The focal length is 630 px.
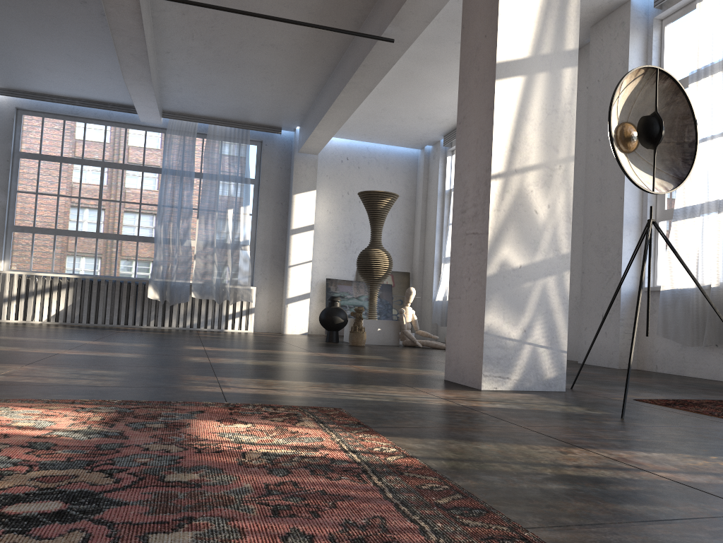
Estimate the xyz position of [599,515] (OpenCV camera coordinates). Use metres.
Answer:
(0.46, 0.50, 1.35)

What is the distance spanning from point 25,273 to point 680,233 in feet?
33.1

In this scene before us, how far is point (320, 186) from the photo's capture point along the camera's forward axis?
1261 cm

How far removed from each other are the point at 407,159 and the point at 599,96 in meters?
6.38

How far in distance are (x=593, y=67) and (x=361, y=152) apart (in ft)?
20.7

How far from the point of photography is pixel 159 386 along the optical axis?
3.14 metres

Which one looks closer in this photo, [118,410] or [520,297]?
[118,410]

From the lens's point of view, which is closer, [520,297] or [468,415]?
[468,415]

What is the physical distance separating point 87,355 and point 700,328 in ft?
17.1

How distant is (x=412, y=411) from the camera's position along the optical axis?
2728mm

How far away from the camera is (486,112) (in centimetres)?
396

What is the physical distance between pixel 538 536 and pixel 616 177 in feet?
20.4

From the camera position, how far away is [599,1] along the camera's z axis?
6.83 m

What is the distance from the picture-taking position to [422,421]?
8.18ft

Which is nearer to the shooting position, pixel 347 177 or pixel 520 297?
pixel 520 297

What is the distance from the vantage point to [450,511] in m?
1.31

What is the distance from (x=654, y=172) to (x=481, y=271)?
3.72 ft

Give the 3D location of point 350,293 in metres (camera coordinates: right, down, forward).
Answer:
(-0.76, 0.16, 12.57)

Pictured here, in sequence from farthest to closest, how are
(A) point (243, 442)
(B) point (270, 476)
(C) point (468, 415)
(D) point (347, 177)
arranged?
(D) point (347, 177), (C) point (468, 415), (A) point (243, 442), (B) point (270, 476)

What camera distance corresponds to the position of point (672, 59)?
6.58m

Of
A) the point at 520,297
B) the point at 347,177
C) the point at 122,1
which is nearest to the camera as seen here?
the point at 520,297

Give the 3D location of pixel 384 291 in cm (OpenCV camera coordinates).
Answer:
(-8, 13, 1284)

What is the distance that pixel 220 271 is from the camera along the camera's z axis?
37.3ft
